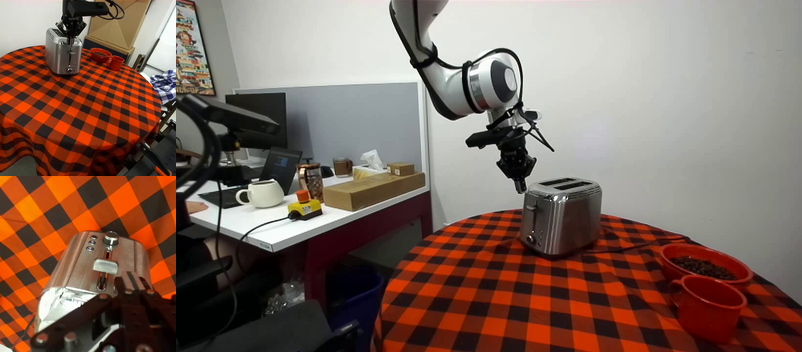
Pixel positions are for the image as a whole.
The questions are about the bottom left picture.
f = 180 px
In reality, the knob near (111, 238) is 2.5 cm wide.
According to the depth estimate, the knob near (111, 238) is 27.8 cm from the camera.
